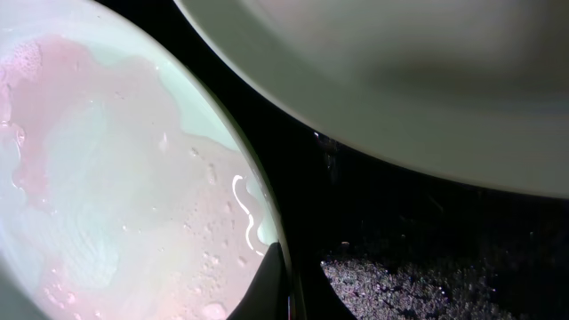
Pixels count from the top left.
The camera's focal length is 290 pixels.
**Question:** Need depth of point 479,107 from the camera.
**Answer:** 6.9 cm.

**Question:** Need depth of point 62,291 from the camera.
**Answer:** 14.5 cm.

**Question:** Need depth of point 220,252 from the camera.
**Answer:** 10.6 cm.

